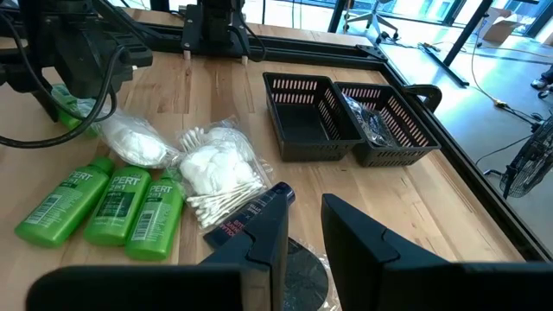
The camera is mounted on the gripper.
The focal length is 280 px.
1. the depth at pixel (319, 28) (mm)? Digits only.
3005
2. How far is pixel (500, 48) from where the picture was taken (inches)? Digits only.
149.0
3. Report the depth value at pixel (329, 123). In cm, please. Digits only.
43.7
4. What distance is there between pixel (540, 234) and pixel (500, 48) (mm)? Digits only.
3317
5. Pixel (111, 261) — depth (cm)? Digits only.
25.1
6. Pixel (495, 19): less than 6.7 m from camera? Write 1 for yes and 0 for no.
1
